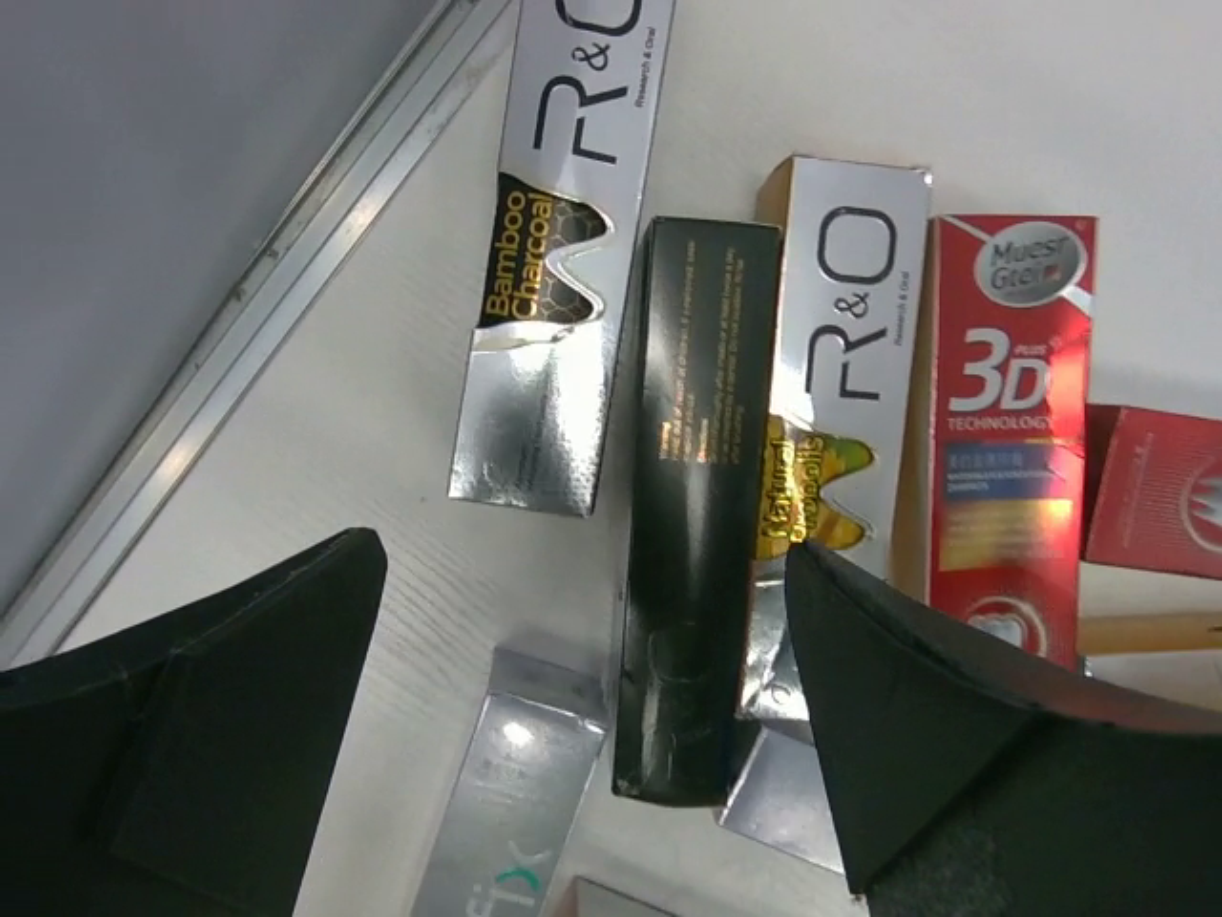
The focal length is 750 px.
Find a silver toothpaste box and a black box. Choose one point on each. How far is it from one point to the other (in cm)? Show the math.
Silver toothpaste box: pixel (587, 56), depth ≈ 22.5 cm
Black box: pixel (711, 272), depth ≈ 23.3 cm
Difference in the image plane ≈ 7.4 cm
Depth difference = 23.3 - 22.5 = 0.8 cm
Straight-line distance = √(difference in the image plane² + depth difference²) = √(7.4² + 0.8²) = 7.4 cm
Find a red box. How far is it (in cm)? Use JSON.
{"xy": [1012, 281], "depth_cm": 24.9}
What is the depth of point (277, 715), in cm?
10.5
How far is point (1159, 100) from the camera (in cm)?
28.4
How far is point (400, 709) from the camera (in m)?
0.283
